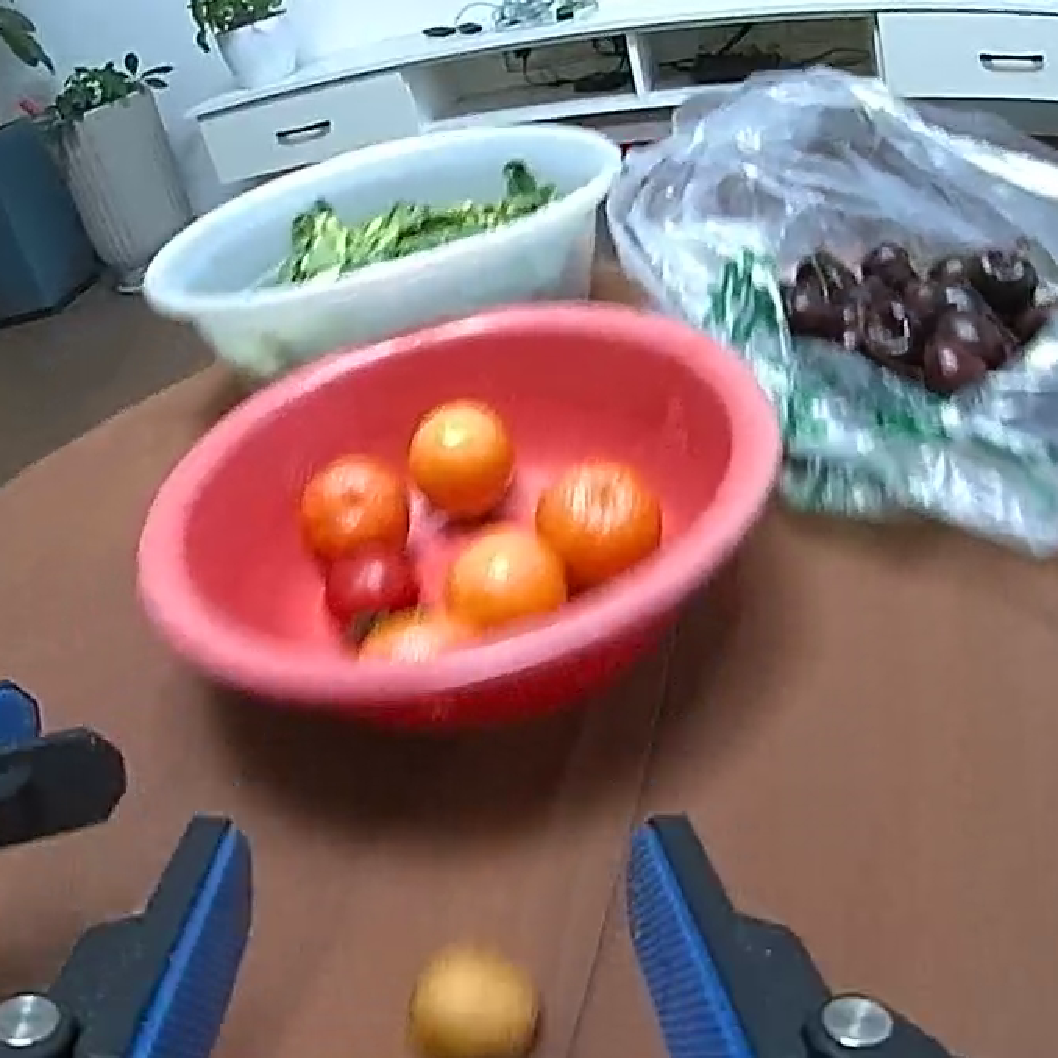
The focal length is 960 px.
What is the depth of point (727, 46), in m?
1.762
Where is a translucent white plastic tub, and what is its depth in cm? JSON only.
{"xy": [453, 164], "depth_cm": 50.9}
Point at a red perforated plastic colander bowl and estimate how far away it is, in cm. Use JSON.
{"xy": [635, 389], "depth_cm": 32.2}
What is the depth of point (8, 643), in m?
0.370
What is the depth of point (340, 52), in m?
2.040
